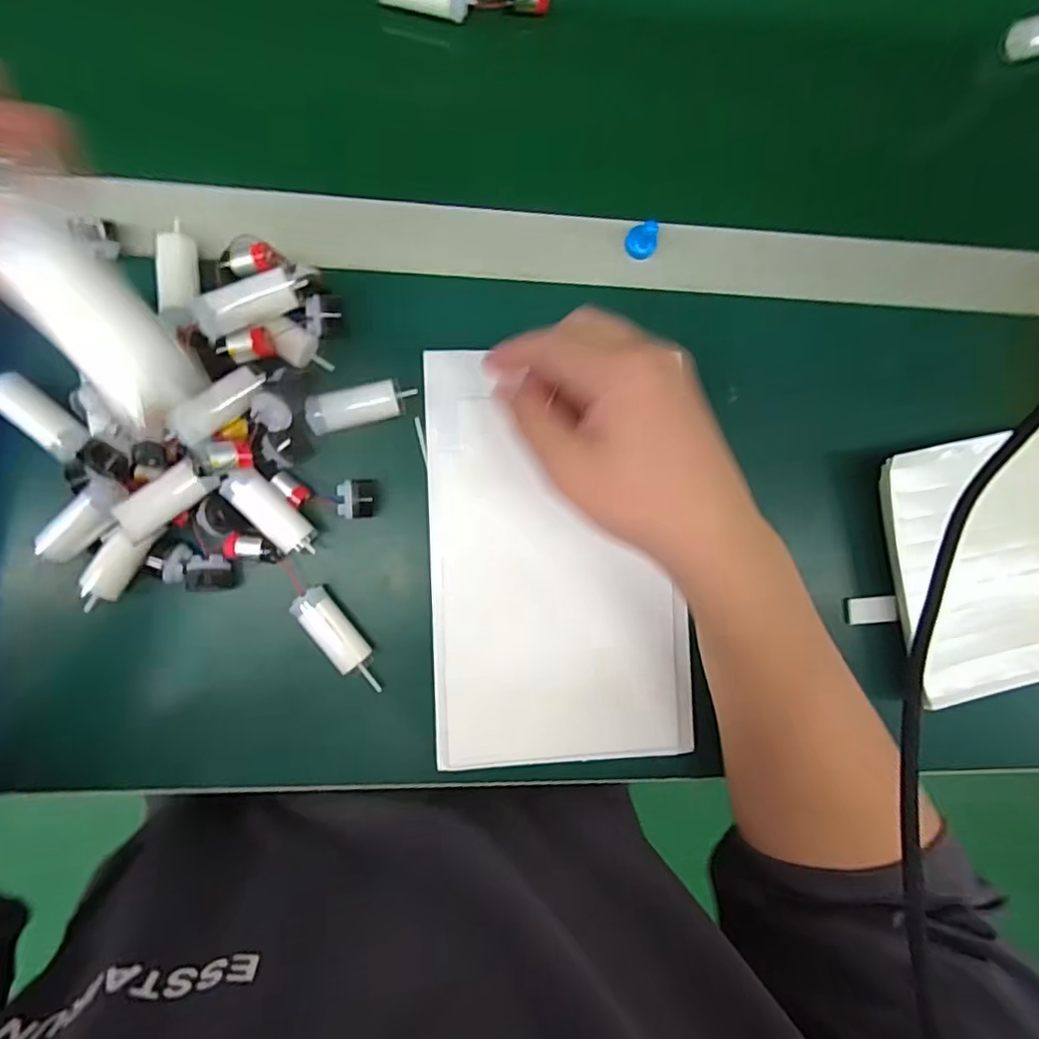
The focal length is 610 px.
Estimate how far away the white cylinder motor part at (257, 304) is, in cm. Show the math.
Endpoints: (196, 321), (307, 281)
Actual size: about 6.1 cm
Apparent size = sqrt((307 - 196)^2 + (321 - 281)^2) = 118 px
Distance from the camera = focal length * actual size / apparent size = 610 * 6.1 / 118 = 31.5 cm
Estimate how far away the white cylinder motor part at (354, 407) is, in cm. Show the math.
Endpoints: (304, 418), (417, 391)
Actual size: about 6.4 cm
Apparent size = sqrt((417 - 304)^2 + (418 - 391)^2) = 116 px
Distance from the camera = focal length * actual size / apparent size = 610 * 6.4 / 116 = 33.7 cm
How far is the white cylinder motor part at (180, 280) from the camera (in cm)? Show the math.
Endpoints: (175, 218), (182, 327)
Actual size: about 5.9 cm
Apparent size = sqrt((182 - 175)^2 + (327 - 218)^2) = 109 px
Distance from the camera = focal length * actual size / apparent size = 610 * 5.9 / 109 = 33.0 cm
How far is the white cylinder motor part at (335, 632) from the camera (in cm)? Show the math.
Endpoints: (302, 593), (381, 691)
Actual size: about 7.0 cm
Apparent size = sqrt((381 - 302)^2 + (691 - 593)^2) = 126 px
Distance from the camera = focal length * actual size / apparent size = 610 * 7.0 / 126 = 33.9 cm
